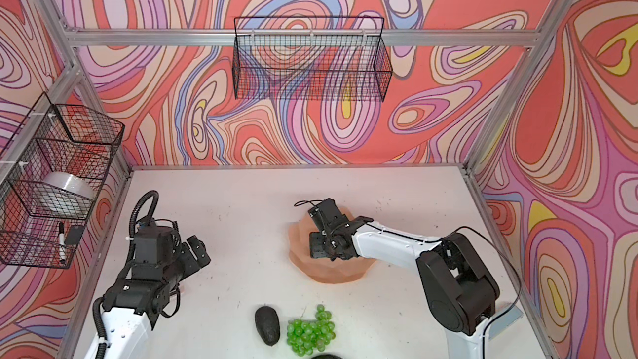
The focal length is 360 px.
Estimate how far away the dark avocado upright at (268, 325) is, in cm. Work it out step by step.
Edges: (263, 304), (273, 346)
Physical size ≈ 9.8 cm
Apparent size = √((273 - 263)² + (346 - 304)²) = 43 px
Distance = focal length × physical size / apparent size = 360 × 9.8 / 43 = 82.0 cm
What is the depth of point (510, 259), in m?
1.075
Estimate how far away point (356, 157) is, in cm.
125.7
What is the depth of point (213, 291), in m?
0.956
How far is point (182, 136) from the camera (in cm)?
117.6
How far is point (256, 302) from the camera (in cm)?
92.6
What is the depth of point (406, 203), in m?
1.143
